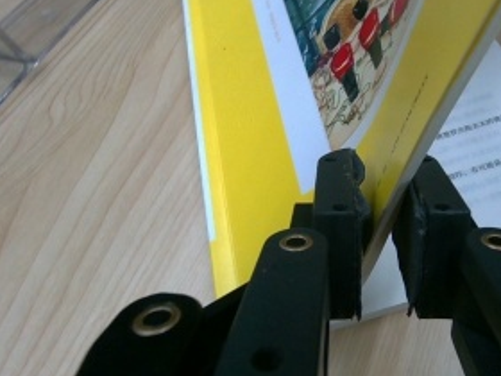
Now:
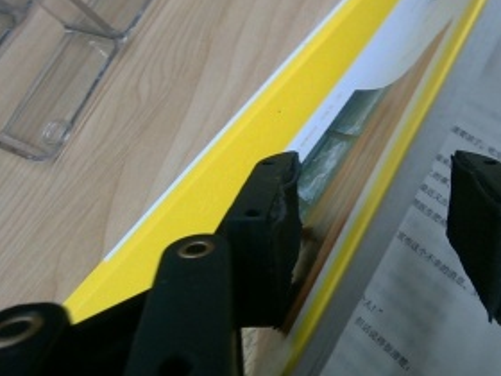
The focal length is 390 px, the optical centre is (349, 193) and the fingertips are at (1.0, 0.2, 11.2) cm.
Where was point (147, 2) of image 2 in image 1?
[64, 32]
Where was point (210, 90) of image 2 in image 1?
[135, 109]
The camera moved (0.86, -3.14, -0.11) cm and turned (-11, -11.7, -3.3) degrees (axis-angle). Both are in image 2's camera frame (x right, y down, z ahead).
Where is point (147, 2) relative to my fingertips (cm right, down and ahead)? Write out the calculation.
In image 1: (64, 32)
Lens distortion: small
Corrected for the turn = (64, 32) rotated by (11, 11.7, 3.3) degrees = (162, -52)
Shift in y = -52 - 2 = -54 px
Pixels from centre = -52 - 193 = -245 px
Depth = (focal length · move down - pixels from centre · move ahead) / shift = (390 · (-3.14) - (-245) · (-0.11)) / (-54) = (-1224.6 - 26.95) / (-54) = -1251.55 / (-54) = 23.2 cm
Right of the camera ≈ -12.2 cm
Down from the camera ≈ -11.5 cm
Offset = (right, down, depth) - fingertips = (-12.2, -11.5, 23.2) - (1.0, 0.2, 11.2) = (-13.2, -11.7, 12.0) cm
Is that point where the fingertips would close? no
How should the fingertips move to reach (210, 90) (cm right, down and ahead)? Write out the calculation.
In image 1: (135, 109)
Lens distortion: small
Corrected for the turn = (135, 109) rotated by (11, 11.7, 3.3) degrees = (227, 27)
Shift in y = 27 - 90 = -63 px
Pixels from centre = 27 - 193 = -166 px
Depth = (focal length · move down - pixels from centre · move ahead) / shift = (390 · (-3.14) - (-166) · (-0.11)) / (-63) = (-1224.6 - 18.26) / (-63) = -1242.86 / (-63) = 19.7 cm
Right of the camera = (x - centre x) · depth / focal length = (210 - 349) · 19.7 / 390 = -7.0 cm
Down from the camera = (y - centre y) · depth / focal length = (90 - 193) · 19.7 / 390 = -5.2 cm
Offset = (right, down, depth) - fingertips = (-7.0, -5.2, 19.7) - (1.0, 0.2, 11.2) = (-8.0, -5.4, 8.5) cm
Is that point where the fingertips would close? no
